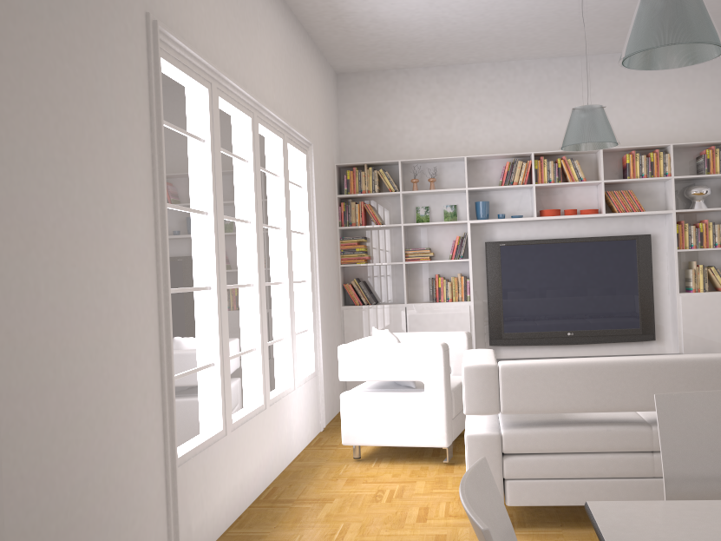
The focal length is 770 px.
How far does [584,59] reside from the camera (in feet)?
25.9

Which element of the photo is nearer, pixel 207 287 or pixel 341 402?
pixel 207 287

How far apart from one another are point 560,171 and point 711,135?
5.32 ft

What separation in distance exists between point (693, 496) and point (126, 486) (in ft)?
6.77

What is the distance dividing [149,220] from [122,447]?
3.17 ft

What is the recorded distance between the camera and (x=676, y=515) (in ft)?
6.02

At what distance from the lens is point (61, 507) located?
8.43 ft

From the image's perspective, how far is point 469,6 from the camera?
631 cm

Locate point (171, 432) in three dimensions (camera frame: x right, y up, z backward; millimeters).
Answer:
(-834, -717, -3430)

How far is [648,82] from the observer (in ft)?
25.6

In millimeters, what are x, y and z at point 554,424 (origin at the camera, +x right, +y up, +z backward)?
(1005, -794, -3942)

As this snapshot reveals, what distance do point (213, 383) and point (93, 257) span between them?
1503mm

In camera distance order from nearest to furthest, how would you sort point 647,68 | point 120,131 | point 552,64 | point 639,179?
point 120,131 → point 647,68 → point 639,179 → point 552,64

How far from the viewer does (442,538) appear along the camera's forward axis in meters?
3.83

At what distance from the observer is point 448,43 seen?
7328 millimetres

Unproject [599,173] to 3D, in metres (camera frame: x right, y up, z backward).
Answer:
(2.40, 0.97, -7.62)

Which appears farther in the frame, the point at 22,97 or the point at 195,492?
the point at 195,492

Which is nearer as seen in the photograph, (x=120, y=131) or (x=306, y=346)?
(x=120, y=131)

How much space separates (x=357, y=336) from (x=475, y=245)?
5.08 ft

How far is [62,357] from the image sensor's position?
2.61 m

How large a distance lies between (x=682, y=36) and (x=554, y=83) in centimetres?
488

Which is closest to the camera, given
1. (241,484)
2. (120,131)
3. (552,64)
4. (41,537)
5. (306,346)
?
(41,537)

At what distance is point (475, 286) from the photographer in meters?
7.98
